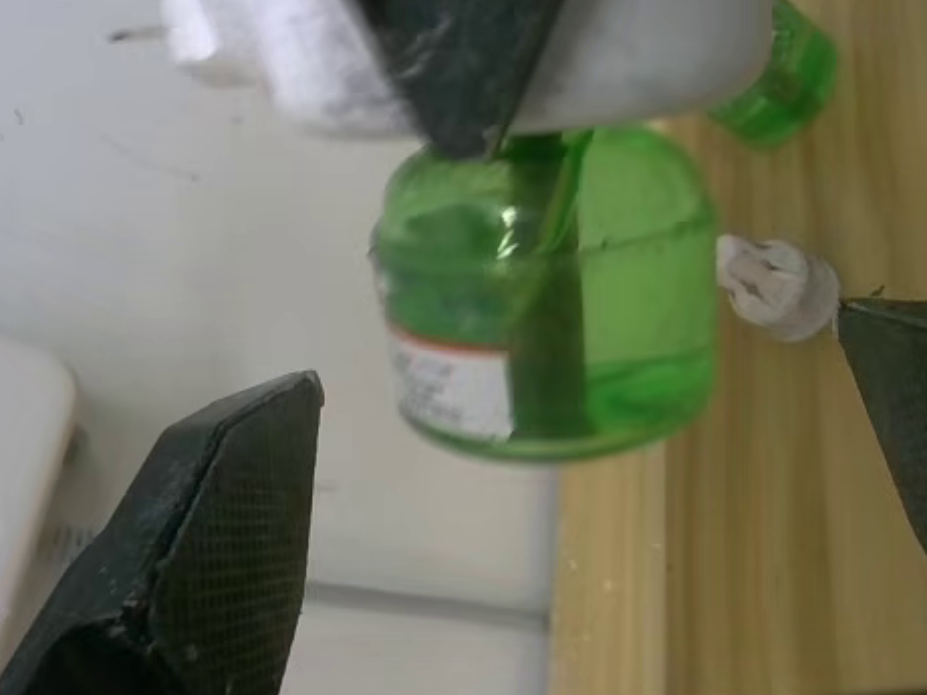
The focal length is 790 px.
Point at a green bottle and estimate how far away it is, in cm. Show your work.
Location: (788, 95)
Opposite edges: (748, 141), (815, 24)
Apparent size = √((815 - 748)² + (141 - 24)²) = 135 px
Physical size ≈ 4.1 cm
Depth = focal length × physical size / apparent size = 790 × 4.1 / 135 = 24.0 cm
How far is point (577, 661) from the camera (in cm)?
25.6
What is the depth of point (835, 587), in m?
0.202
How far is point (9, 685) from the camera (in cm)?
5.7
